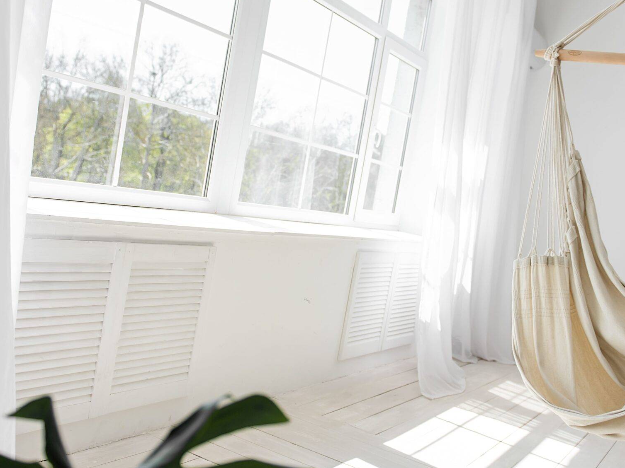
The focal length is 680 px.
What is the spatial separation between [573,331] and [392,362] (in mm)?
1664

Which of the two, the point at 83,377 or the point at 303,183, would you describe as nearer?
the point at 83,377

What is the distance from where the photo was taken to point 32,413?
0.38 meters

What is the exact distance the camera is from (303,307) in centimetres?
301

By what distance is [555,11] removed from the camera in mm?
4692

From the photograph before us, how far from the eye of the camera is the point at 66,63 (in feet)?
7.07

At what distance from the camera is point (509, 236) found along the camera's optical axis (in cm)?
462

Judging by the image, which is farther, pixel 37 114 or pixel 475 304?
pixel 475 304

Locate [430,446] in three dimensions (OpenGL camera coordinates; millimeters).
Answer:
(454, -816, -2609)

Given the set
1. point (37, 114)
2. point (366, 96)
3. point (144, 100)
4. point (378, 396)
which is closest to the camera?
point (37, 114)

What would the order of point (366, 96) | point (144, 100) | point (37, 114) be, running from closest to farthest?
point (37, 114) → point (144, 100) → point (366, 96)

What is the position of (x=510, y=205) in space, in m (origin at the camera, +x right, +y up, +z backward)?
(1.36, 0.20, -4.63)

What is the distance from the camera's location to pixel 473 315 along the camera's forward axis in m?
4.33

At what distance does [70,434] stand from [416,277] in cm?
240

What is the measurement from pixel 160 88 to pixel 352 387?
1.65 metres

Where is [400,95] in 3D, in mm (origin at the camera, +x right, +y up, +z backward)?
(537, 852, -4136)

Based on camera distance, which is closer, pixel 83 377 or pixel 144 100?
pixel 83 377

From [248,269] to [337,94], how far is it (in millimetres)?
1311

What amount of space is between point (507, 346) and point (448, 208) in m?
1.54

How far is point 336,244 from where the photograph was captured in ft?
10.3

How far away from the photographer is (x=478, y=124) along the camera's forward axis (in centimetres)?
383

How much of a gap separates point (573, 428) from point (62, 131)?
195cm

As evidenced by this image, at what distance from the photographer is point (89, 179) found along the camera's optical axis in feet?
7.54
